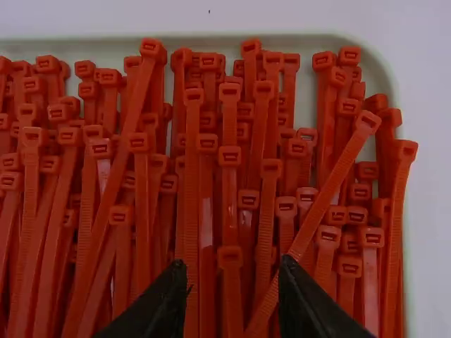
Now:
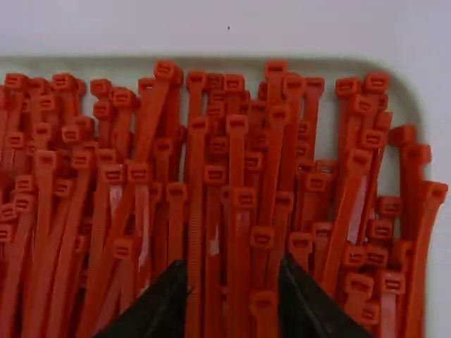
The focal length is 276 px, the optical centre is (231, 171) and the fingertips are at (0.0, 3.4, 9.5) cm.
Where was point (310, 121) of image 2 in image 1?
[288, 94]
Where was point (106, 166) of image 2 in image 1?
[94, 140]
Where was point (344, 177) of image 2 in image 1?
[323, 143]
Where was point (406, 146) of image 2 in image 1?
[380, 112]
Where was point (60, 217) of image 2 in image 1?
[48, 193]
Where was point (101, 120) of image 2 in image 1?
[86, 100]
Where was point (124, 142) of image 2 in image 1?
[110, 120]
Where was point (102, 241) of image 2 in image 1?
[91, 215]
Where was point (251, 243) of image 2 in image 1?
[238, 204]
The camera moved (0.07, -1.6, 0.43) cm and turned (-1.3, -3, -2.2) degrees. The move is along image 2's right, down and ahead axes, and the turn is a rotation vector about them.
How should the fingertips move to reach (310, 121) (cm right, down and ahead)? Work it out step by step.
Same point in image 1: (288, 94)
Lens distortion: small
With the camera's turn undone = (288, 94) rotated by (1.3, 3, 2.2) degrees = (307, 89)
Shift in y = 89 - 121 = -32 px
Pixels from centre = 89 - 171 = -82 px
Depth = (focal length * move down - pixels from centre * move ahead) / shift = (276 * (-1.6) - (-82) * 0.43) / (-32) = (-441.6 - (-35.26)) / (-32) = -406.34 / (-32) = 12.7 cm
Right of the camera = (x - centre x) * depth / focal length = (310 - 231) * 12.7 / 276 = 3.6 cm
Down from the camera = (y - centre y) * depth / focal length = (121 - 171) * 12.7 / 276 = -2.3 cm
Offset = (right, down, depth) - fingertips = (3.6, -2.3, 12.7) - (0.0, 3.4, 9.5) = (3.6, -5.7, 3.2) cm
If I closed now, would that point be between the fingertips? no
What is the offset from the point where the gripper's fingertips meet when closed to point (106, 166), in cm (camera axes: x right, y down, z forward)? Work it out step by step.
Same point in image 1: (94, 140)
Lens distortion: small
With the camera's turn undone = (94, 140) rotated by (1.3, 3, 2.2) degrees = (113, 130)
Shift in y = 130 - 166 = -36 px
Pixels from centre = 130 - 171 = -41 px
Depth = (focal length * move down - pixels from centre * move ahead) / shift = (276 * (-1.6) - (-41) * 0.43) / (-36) = (-441.6 - (-17.63)) / (-36) = -423.97 / (-36) = 11.8 cm
Right of the camera = (x - centre x) * depth / focal length = (106 - 231) * 11.8 / 276 = -5.3 cm
Down from the camera = (y - centre y) * depth / focal length = (166 - 171) * 11.8 / 276 = -0.2 cm
Offset = (right, down, depth) - fingertips = (-5.3, -0.2, 11.8) - (0.0, 3.4, 9.5) = (-5.3, -3.6, 2.3) cm
If I closed now, would that point be between the fingertips? no
